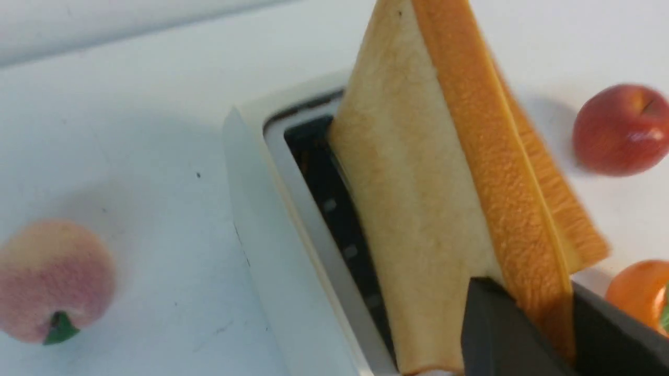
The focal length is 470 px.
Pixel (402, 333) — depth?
17.7 cm.
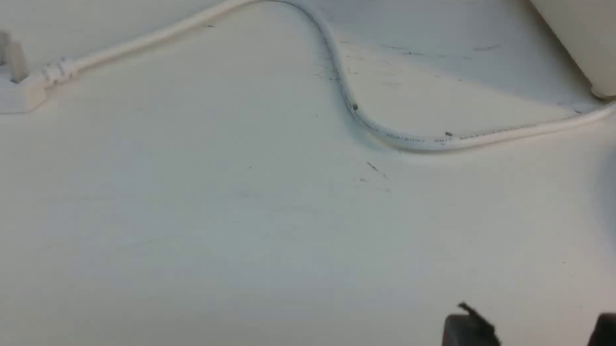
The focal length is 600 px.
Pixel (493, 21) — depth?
46.2 cm.
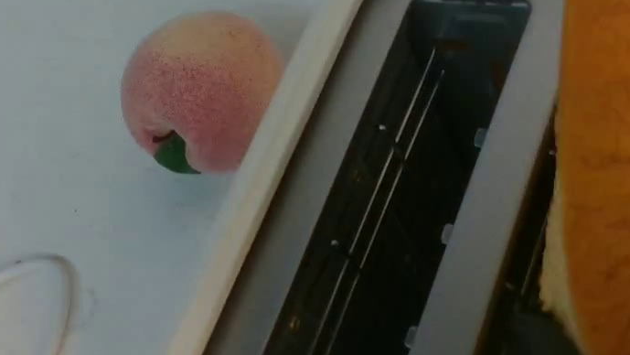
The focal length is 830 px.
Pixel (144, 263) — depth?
41.2 cm.
